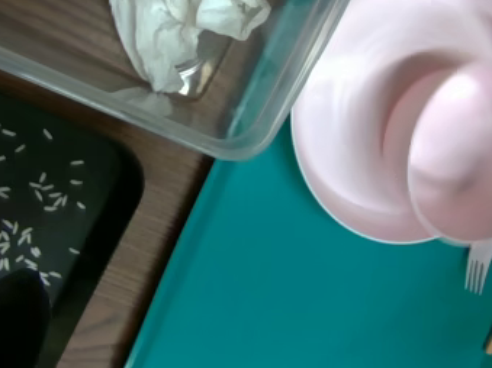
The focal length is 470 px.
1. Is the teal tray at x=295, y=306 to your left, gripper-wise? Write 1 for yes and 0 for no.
0
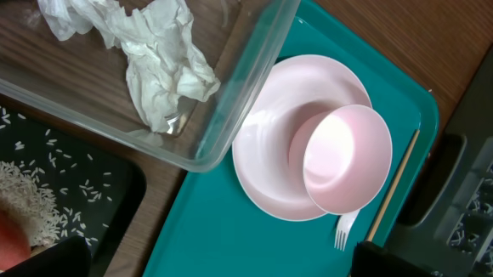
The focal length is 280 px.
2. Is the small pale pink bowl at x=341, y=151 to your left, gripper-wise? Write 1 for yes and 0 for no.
0
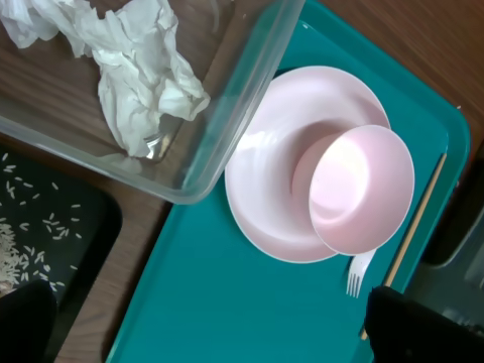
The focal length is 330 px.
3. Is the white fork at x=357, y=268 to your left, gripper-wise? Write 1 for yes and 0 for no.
0
